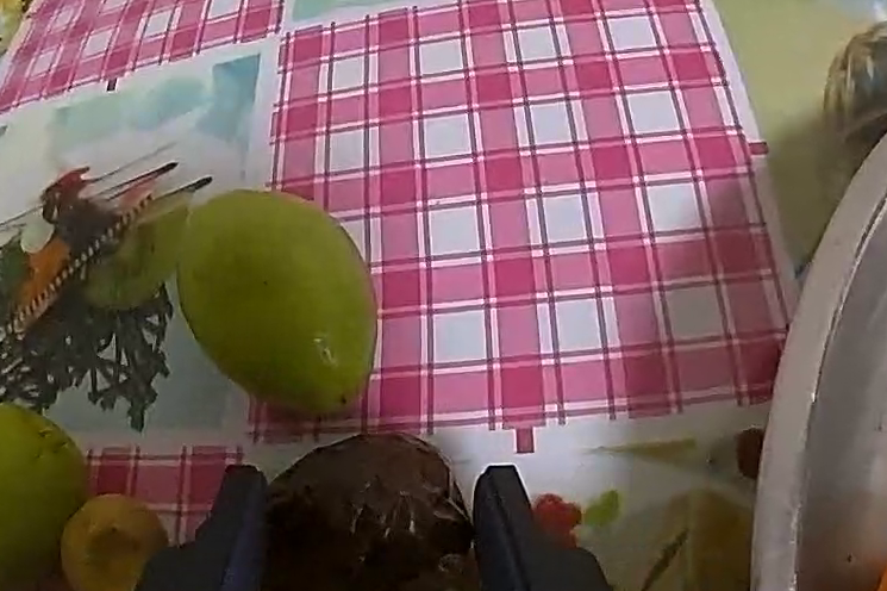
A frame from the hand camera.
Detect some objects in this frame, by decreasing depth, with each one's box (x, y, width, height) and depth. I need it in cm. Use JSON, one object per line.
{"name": "green fruit", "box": [83, 199, 107, 112], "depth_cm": 19.5}
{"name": "green fruit", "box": [177, 189, 200, 227], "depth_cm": 13.9}

